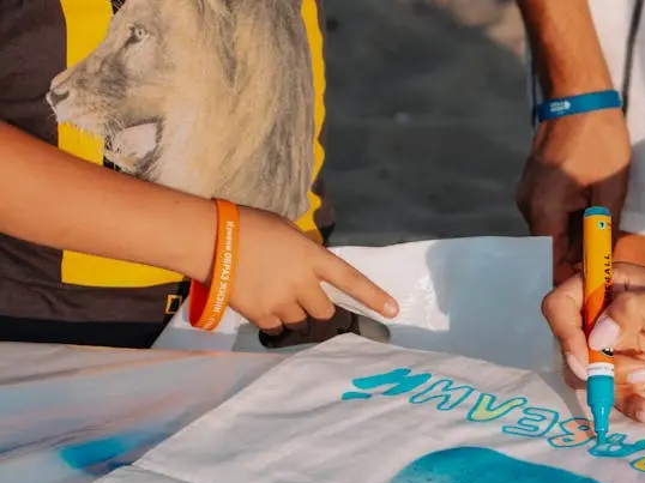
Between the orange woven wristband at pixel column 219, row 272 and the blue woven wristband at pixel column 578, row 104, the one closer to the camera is the orange woven wristband.
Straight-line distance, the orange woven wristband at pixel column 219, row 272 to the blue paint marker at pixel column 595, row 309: 0.26 metres.
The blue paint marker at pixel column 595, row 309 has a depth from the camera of 1.16 metres.
